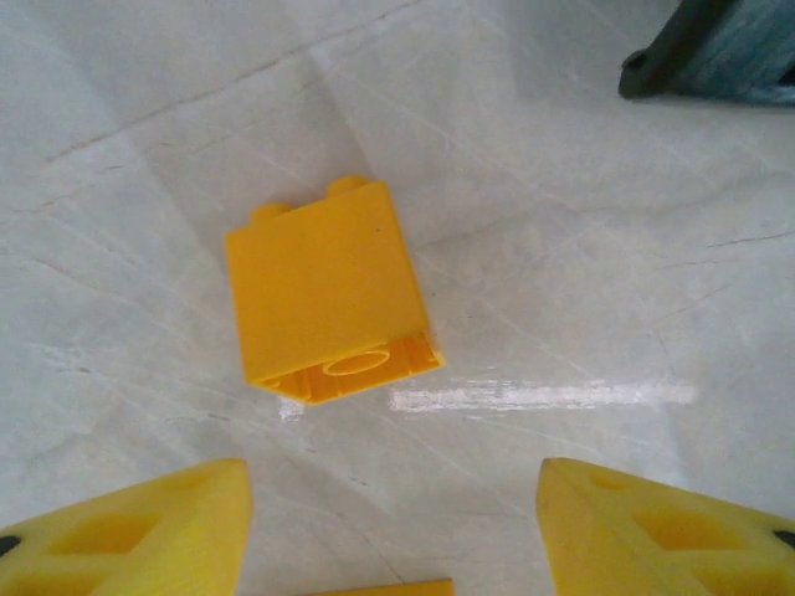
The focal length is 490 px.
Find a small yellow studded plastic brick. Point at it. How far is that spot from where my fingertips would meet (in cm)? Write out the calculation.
Where the fingertips would meet: at (394, 484), depth ~ 9.3 cm
Small yellow studded plastic brick: at (324, 292), depth ~ 8.3 cm
Ahead = object depth - fingertip depth = 8.3 - 9.3 = -1.0 cm
Right of the fingertips ~ -1.2 cm
Down from the fingertips ~ -3.6 cm
Total distance = sqrt(ahead**2 + right**2 + down**2) = sqrt((-1.0)**2 + (-1.2)**2 + (-3.6)**2) = 3.9 cm
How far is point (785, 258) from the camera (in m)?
0.107
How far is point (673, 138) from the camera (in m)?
0.097
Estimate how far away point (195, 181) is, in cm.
9.7
